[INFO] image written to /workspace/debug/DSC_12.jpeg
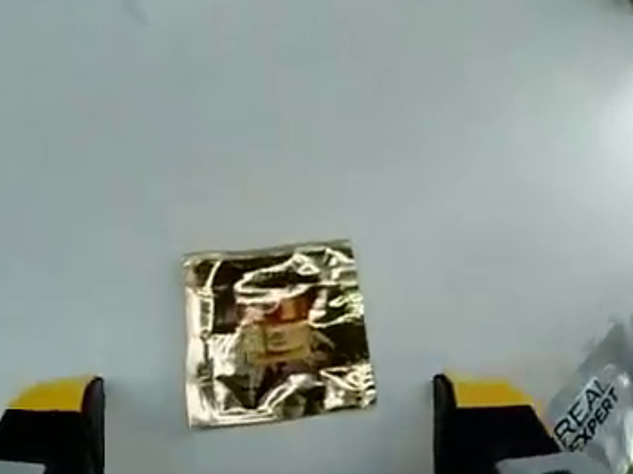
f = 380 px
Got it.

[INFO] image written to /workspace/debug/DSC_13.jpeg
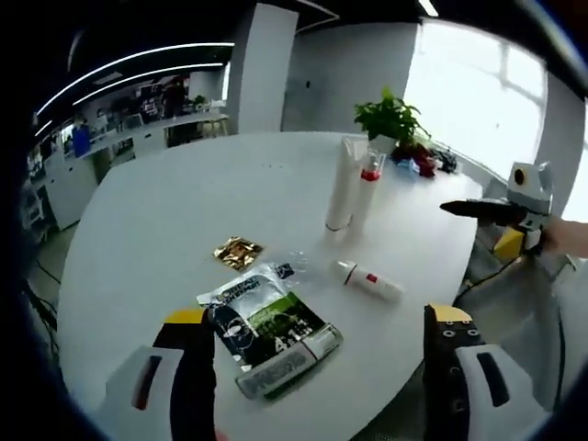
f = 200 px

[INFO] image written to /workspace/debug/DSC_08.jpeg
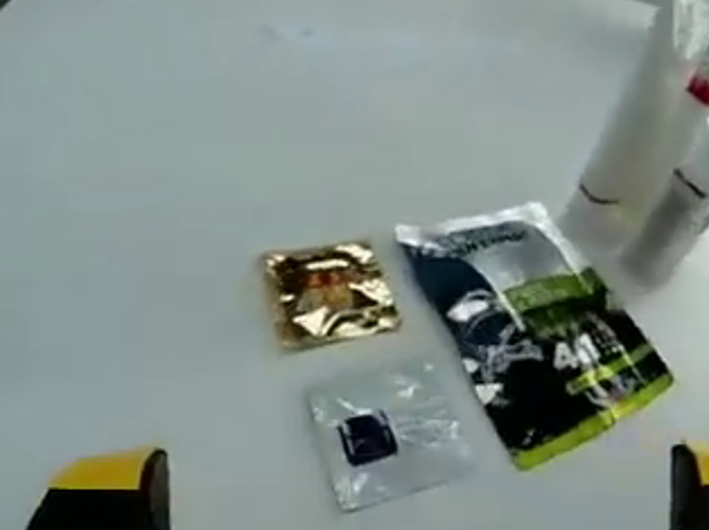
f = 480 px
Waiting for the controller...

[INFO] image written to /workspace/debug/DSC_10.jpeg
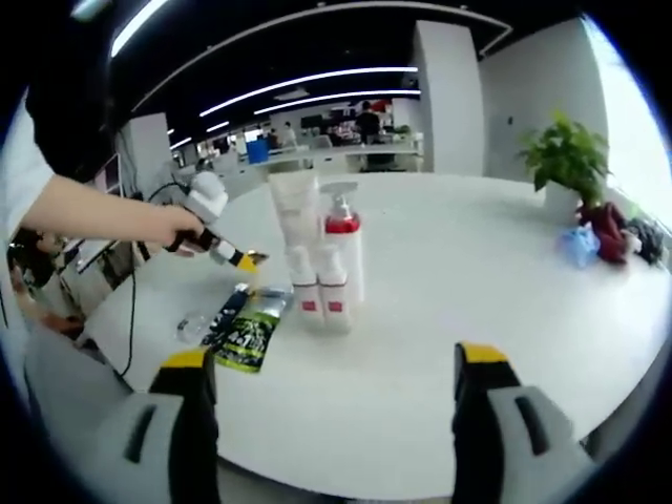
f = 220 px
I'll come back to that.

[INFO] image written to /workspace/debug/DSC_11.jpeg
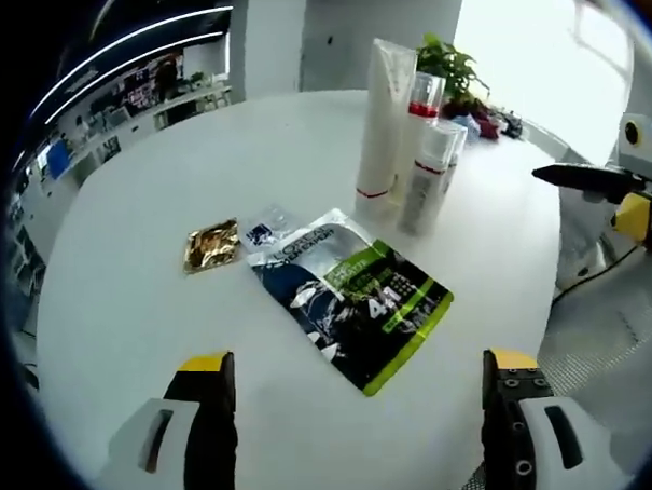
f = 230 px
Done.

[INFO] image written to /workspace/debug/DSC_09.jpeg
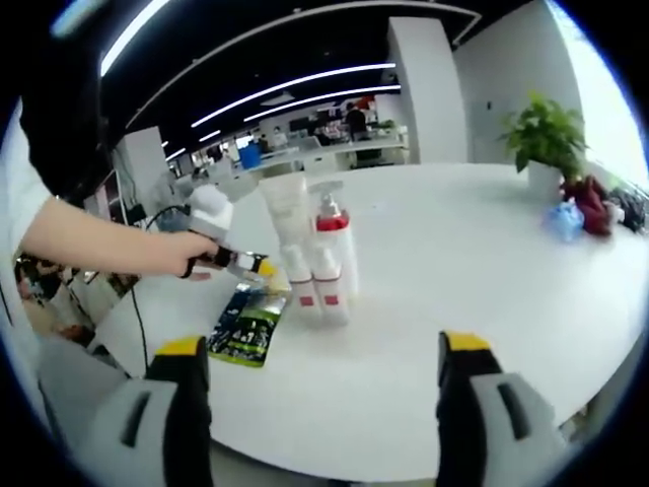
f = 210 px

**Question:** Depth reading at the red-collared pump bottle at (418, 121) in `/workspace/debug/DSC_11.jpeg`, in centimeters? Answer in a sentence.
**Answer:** The camera sees the red-collared pump bottle at (418, 121) in `/workspace/debug/DSC_11.jpeg` at a depth of 19.5 centimetres.

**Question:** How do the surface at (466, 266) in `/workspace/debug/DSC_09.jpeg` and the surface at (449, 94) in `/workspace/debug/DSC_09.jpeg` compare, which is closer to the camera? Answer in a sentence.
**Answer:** Looking at the surface at (466, 266) in `/workspace/debug/DSC_09.jpeg` and the surface at (449, 94) in `/workspace/debug/DSC_09.jpeg`, what sits nearer the lens is the surface at (466, 266) in `/workspace/debug/DSC_09.jpeg`.

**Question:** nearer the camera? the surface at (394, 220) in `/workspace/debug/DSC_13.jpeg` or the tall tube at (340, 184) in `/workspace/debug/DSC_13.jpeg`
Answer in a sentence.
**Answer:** Of the surface at (394, 220) in `/workspace/debug/DSC_13.jpeg` and the tall tube at (340, 184) in `/workspace/debug/DSC_13.jpeg`, the camera is closer to the tall tube at (340, 184) in `/workspace/debug/DSC_13.jpeg`.

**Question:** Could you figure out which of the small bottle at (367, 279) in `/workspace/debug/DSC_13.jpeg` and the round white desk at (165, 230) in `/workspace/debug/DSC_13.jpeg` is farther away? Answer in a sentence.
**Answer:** Of the small bottle at (367, 279) in `/workspace/debug/DSC_13.jpeg` and the round white desk at (165, 230) in `/workspace/debug/DSC_13.jpeg`, the one sitting further away is the round white desk.

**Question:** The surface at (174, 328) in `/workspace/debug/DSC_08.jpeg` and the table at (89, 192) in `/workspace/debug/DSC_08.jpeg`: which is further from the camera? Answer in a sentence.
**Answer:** Between the surface at (174, 328) in `/workspace/debug/DSC_08.jpeg` and the table at (89, 192) in `/workspace/debug/DSC_08.jpeg`, the one lying at greater depth is the table at (89, 192) in `/workspace/debug/DSC_08.jpeg`.

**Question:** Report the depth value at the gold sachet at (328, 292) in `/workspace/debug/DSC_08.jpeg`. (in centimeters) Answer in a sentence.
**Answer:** The camera sees the gold sachet at (328, 292) in `/workspace/debug/DSC_08.jpeg` at a depth of 25.8 centimetres.

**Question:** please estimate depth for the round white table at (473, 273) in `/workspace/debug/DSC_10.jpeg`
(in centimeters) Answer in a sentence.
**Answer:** Along the camera's viewing axis, the round white table at (473, 273) in `/workspace/debug/DSC_10.jpeg` is 32.1 centimetres out.

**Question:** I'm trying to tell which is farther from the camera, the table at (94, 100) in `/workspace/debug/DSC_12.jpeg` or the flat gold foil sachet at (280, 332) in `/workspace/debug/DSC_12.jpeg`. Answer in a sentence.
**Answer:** Comparing how far the table at (94, 100) in `/workspace/debug/DSC_12.jpeg` and the flat gold foil sachet at (280, 332) in `/workspace/debug/DSC_12.jpeg` are from the camera, the farther is the table.

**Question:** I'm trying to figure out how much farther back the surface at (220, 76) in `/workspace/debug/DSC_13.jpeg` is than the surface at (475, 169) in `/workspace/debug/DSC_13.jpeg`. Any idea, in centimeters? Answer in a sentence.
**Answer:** The depth of the surface at (220, 76) in `/workspace/debug/DSC_13.jpeg` exceeds that of the surface at (475, 169) in `/workspace/debug/DSC_13.jpeg` by 226.6 centimetres.

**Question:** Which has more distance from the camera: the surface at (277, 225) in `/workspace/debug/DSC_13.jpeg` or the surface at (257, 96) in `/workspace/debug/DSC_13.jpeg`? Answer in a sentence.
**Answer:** Checking the surface at (257, 96) in `/workspace/debug/DSC_13.jpeg` against the surface at (277, 225) in `/workspace/debug/DSC_13.jpeg`, the farther from the camera turns out to be the surface at (257, 96) in `/workspace/debug/DSC_13.jpeg`.

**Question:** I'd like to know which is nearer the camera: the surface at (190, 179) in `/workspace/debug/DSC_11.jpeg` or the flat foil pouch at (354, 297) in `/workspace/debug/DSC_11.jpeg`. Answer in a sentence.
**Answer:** Of the surface at (190, 179) in `/workspace/debug/DSC_11.jpeg` and the flat foil pouch at (354, 297) in `/workspace/debug/DSC_11.jpeg`, the camera is closer to the flat foil pouch at (354, 297) in `/workspace/debug/DSC_11.jpeg`.

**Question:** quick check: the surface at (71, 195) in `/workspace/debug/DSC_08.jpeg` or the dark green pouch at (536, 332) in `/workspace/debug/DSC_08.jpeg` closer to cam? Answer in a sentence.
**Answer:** Looking at the surface at (71, 195) in `/workspace/debug/DSC_08.jpeg` and the dark green pouch at (536, 332) in `/workspace/debug/DSC_08.jpeg`, the camera sits closer to the dark green pouch at (536, 332) in `/workspace/debug/DSC_08.jpeg`.

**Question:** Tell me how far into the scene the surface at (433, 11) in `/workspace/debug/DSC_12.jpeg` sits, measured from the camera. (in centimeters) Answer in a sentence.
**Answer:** The surface at (433, 11) in `/workspace/debug/DSC_12.jpeg` appears at a camera distance of 24.8 centimetres.

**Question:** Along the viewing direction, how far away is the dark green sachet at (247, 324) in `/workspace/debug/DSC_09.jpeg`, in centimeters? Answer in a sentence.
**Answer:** The dark green sachet at (247, 324) in `/workspace/debug/DSC_09.jpeg` has a depth from the camera of 28.9 centimetres.

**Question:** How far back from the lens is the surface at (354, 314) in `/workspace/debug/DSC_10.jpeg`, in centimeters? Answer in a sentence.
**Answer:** The surface at (354, 314) in `/workspace/debug/DSC_10.jpeg` lies at roughly 28.8 centimetres from the camera.

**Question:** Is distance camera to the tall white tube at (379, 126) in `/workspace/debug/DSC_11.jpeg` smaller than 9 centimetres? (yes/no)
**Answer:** No.

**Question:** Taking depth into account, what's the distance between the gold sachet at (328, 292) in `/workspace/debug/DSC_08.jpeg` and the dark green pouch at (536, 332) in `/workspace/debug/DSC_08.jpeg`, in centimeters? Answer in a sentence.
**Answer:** The real-world distance between the gold sachet at (328, 292) in `/workspace/debug/DSC_08.jpeg` and the dark green pouch at (536, 332) in `/workspace/debug/DSC_08.jpeg` is approximately 11.6 centimetres.

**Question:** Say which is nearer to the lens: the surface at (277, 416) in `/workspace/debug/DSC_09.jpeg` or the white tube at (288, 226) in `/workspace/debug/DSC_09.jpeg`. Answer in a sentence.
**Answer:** Comparing the surface at (277, 416) in `/workspace/debug/DSC_09.jpeg` with the white tube at (288, 226) in `/workspace/debug/DSC_09.jpeg`, the nearer to the camera is the surface at (277, 416) in `/workspace/debug/DSC_09.jpeg`.

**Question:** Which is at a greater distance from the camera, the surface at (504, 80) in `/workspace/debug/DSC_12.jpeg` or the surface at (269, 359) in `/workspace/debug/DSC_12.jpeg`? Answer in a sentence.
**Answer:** Of the surface at (504, 80) in `/workspace/debug/DSC_12.jpeg` and the surface at (269, 359) in `/workspace/debug/DSC_12.jpeg`, the one farther from the camera is the surface at (504, 80) in `/workspace/debug/DSC_12.jpeg`.

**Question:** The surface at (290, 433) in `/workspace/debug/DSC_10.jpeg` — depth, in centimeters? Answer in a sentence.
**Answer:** Relative to the camera, the surface at (290, 433) in `/workspace/debug/DSC_10.jpeg` sits at a depth of 15.3 centimetres.

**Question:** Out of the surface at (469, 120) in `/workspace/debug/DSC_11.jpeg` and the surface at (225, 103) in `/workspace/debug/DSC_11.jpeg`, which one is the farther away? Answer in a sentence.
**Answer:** In terms of distance to the camera, between the surface at (469, 120) in `/workspace/debug/DSC_11.jpeg` and the surface at (225, 103) in `/workspace/debug/DSC_11.jpeg` the larger belongs to the surface at (225, 103) in `/workspace/debug/DSC_11.jpeg`.

